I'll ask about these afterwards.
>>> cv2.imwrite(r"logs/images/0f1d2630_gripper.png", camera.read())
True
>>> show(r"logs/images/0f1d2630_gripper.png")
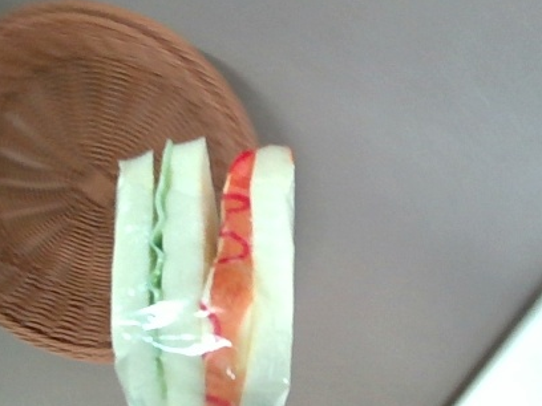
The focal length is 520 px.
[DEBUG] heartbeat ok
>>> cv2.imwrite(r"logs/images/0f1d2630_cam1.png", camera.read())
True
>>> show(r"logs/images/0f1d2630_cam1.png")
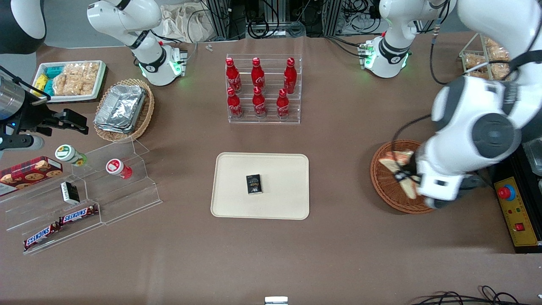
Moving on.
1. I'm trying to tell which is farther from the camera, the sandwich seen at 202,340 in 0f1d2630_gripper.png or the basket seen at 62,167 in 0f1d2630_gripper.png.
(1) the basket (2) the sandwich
(1)
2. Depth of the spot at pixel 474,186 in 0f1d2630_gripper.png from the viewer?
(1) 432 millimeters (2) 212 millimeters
(1)
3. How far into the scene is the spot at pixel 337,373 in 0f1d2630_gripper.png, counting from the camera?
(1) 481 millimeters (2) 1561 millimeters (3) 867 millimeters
(1)
